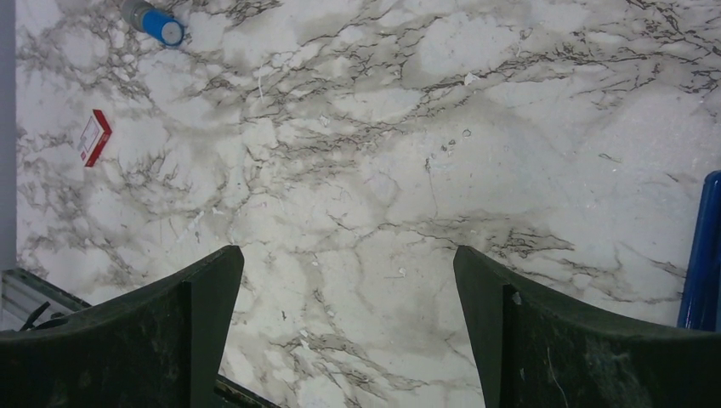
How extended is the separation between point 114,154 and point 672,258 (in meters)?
0.567

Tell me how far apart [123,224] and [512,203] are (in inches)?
18.14

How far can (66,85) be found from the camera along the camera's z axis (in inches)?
20.26

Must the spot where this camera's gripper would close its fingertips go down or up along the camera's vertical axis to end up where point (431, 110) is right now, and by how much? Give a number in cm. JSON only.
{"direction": "up", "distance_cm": 8.9}

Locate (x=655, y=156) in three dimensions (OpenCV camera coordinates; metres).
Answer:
(0.168, -0.028, 0.209)

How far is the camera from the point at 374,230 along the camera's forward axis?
0.973 feet

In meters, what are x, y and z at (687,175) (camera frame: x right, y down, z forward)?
(0.180, -0.017, 0.203)

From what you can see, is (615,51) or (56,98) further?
(56,98)

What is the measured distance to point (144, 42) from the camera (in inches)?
16.75

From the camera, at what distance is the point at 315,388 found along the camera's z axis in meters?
0.335

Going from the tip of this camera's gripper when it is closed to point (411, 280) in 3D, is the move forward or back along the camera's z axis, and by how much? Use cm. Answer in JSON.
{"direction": "forward", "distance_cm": 13.5}

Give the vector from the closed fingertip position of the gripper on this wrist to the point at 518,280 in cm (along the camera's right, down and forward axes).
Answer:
(4.8, 0.2, -4.7)

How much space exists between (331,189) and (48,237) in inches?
21.01

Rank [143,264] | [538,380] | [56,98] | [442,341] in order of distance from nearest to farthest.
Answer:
[538,380], [442,341], [143,264], [56,98]

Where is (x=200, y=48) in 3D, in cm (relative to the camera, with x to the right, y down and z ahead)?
(-16.9, -16.4, 38.1)

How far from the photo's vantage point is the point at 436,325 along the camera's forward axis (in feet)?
0.908

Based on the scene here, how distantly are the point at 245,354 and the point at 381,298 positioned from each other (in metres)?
0.173

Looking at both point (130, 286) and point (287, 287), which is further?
point (130, 286)

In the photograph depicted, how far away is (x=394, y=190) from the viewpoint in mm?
287

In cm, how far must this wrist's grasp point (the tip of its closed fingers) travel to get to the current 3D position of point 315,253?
18.2

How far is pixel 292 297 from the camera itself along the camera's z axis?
1.119 feet

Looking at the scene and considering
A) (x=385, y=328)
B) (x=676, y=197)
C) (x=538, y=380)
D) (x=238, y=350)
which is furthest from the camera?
(x=238, y=350)

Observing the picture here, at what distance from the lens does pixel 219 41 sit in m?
0.367

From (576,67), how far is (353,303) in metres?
0.234

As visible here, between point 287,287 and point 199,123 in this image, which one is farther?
point 199,123

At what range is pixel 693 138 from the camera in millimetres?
200
